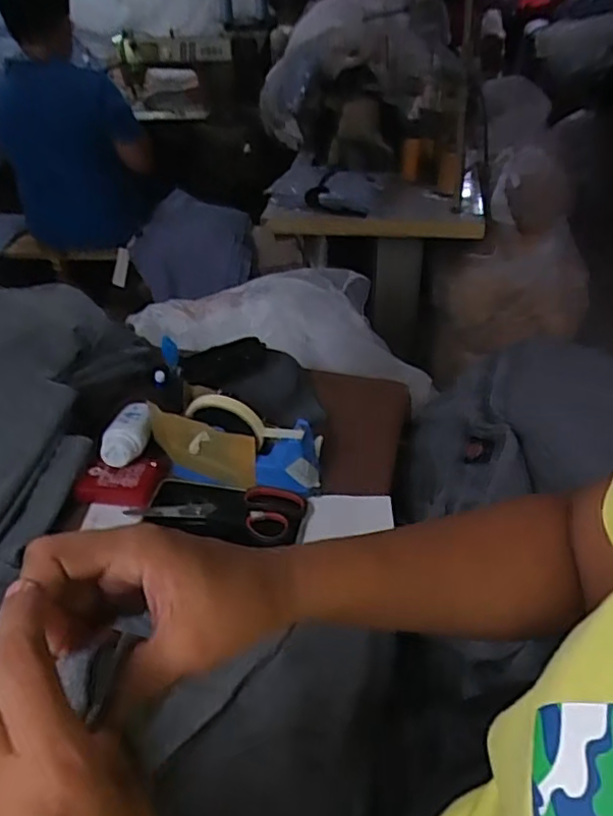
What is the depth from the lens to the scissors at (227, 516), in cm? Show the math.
Edges: (125, 509), (301, 523)
True size parallel to the image plane ≈ 18.3 cm
Apparent size = √((301 − 125)² + (523 − 509)²) = 177 px
Focal length ≈ 610 px
Depth = focal length × true size ÷ apparent size = 610 × 18.3 ÷ 177 = 63.1 cm
